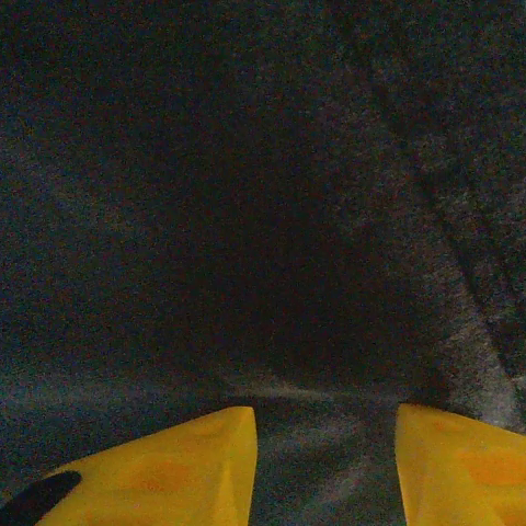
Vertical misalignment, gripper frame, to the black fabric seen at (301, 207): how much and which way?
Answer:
0.047 meters up
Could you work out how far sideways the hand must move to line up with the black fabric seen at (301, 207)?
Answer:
0.005 meters to the left
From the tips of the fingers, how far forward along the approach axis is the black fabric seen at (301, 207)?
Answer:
0.008 meters
